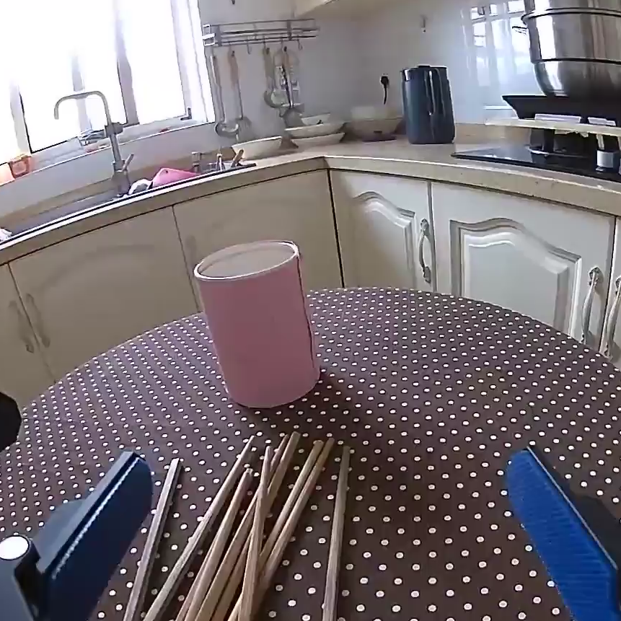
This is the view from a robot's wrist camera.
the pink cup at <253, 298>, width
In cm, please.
7.5
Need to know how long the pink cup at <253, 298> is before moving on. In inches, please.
5.4
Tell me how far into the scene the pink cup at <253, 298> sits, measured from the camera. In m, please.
0.307
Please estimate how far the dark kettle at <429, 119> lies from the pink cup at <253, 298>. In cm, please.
105.9
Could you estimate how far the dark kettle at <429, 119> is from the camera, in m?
1.140
